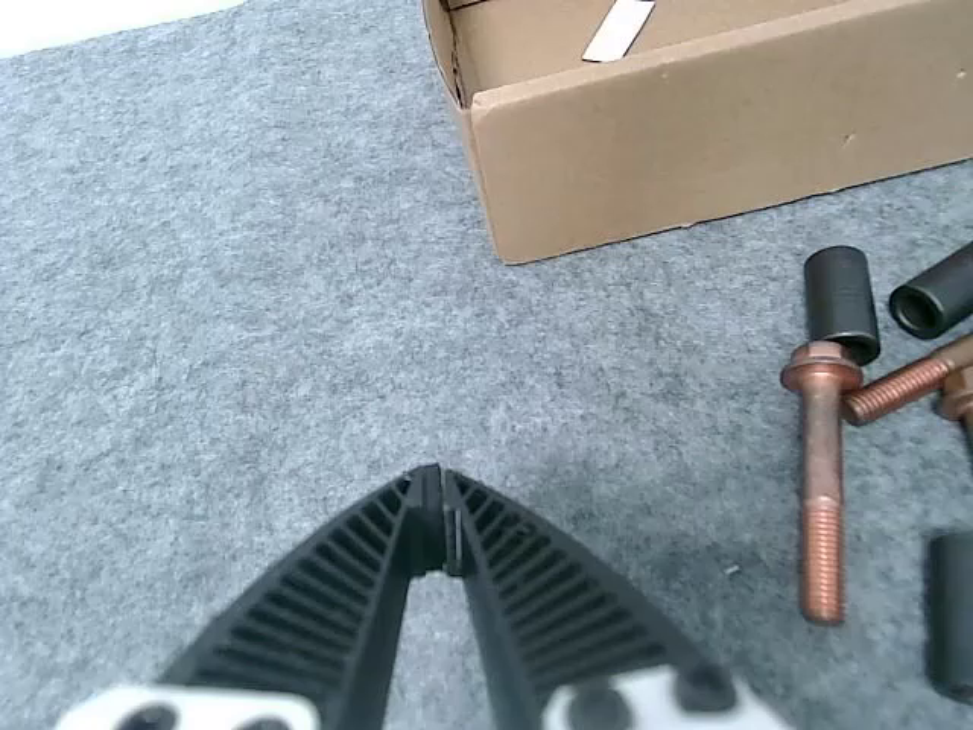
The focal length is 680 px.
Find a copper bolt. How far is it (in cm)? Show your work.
Location: (818, 371)
Opposite edges: (822, 342), (822, 622)
Size in pixels = 622 − 342 = 280 px
Actual size ≈ 7.3 cm
Depth = focal length × actual size / size in pixels = 680 × 7.3 / 280 = 17.7 cm
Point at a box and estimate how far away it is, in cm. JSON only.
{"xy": [741, 105], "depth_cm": 20.1}
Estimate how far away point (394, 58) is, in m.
0.332
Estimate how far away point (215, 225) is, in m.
0.282
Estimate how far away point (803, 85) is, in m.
0.198
